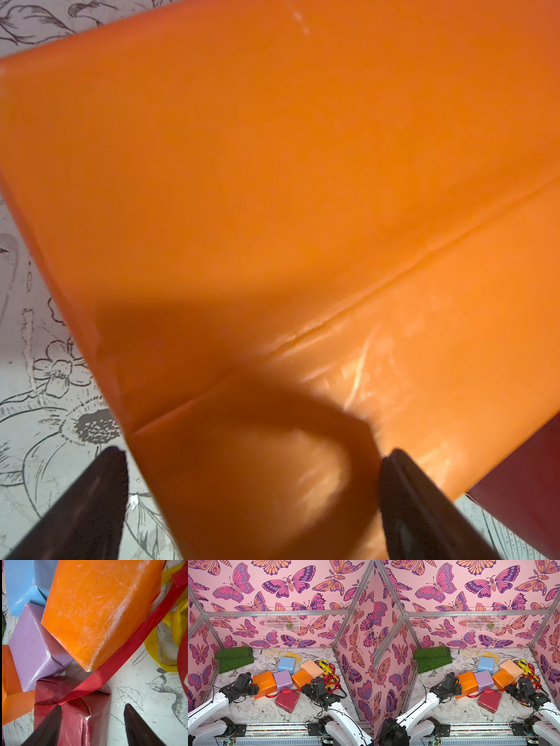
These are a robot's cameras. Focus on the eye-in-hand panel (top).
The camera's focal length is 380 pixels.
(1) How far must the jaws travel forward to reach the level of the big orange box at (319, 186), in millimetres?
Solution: 29 millimetres
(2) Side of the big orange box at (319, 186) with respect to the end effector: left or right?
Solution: right
